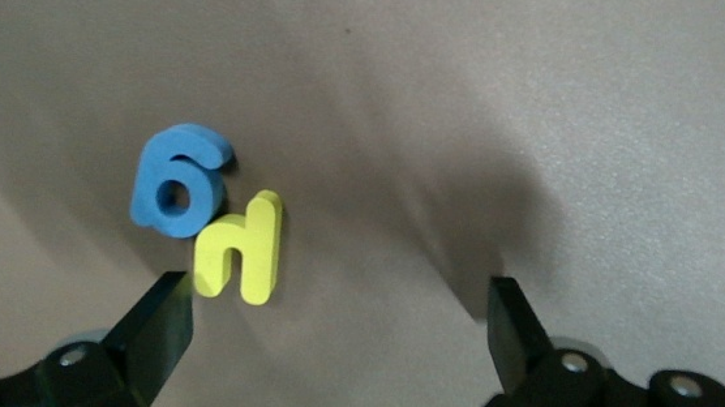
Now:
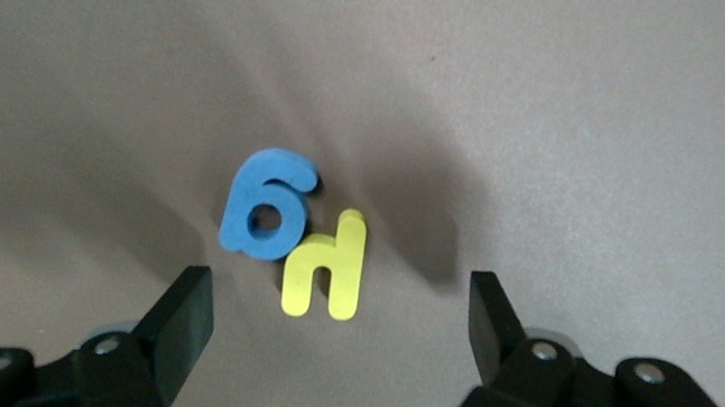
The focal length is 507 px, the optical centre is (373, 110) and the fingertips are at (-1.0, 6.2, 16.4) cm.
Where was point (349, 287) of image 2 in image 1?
[262, 271]
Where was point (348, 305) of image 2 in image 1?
[262, 290]
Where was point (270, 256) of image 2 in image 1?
[181, 234]
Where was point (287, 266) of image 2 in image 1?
[198, 245]
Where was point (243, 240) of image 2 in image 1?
[153, 216]
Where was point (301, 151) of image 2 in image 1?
[215, 128]
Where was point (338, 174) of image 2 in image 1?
[255, 152]
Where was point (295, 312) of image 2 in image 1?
[208, 293]
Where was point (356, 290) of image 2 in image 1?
[268, 274]
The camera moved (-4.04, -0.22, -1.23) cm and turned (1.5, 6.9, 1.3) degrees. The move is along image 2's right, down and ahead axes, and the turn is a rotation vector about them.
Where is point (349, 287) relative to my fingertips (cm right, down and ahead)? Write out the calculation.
In image 1: (262, 271)
Lens distortion: small
Corrected for the turn = (262, 271) rotated by (-1.5, -6.9, -1.3) degrees = (199, 295)
Disparity in x = 199 - 349 = -150 px
Pixels from centre = 199 - 373 = -174 px
Depth = (focal length × move right - pixels from centre × move ahead) / disparity = (507 × (-4.04) - (-174) × (-1.23)) / (-150) = (-2048.28 - 214.02) / (-150) = -2262.3 / (-150) = 15.1 cm
Right of the camera = (x - centre x) × depth / focal length = (349 - 373) × 15.1 / 507 = -0.7 cm
Down from the camera = (y - centre y) × depth / focal length = (287 - 110) × 15.1 / 507 = 5.3 cm
Offset = (right, down, depth) - fingertips = (-0.7, 5.3, 15.1) - (-1.0, 6.2, 16.4) = (0.3, -0.9, -1.3) cm
Is that point where the fingertips would close? maybe
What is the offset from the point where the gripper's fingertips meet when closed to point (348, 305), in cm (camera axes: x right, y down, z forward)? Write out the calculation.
In image 1: (262, 290)
Lens distortion: small
Corrected for the turn = (262, 290) rotated by (-1.5, -6.9, -1.3) degrees = (199, 315)
Disparity in x = 199 - 348 = -149 px
Pixels from centre = 199 - 373 = -174 px
Depth = (focal length × move right - pixels from centre × move ahead) / disparity = (507 × (-4.04) - (-174) × (-1.23)) / (-149) = (-2048.28 - 214.02) / (-149) = -2262.3 / (-149) = 15.2 cm
Right of the camera = (x - centre x) × depth / focal length = (348 - 373) × 15.2 / 507 = -0.7 cm
Down from the camera = (y - centre y) × depth / focal length = (305 - 110) × 15.2 / 507 = 5.8 cm
Offset = (right, down, depth) - fingertips = (-0.7, 5.8, 15.2) - (-1.0, 6.2, 16.4) = (0.3, -0.4, -1.2) cm
Is that point where the fingertips would close? yes
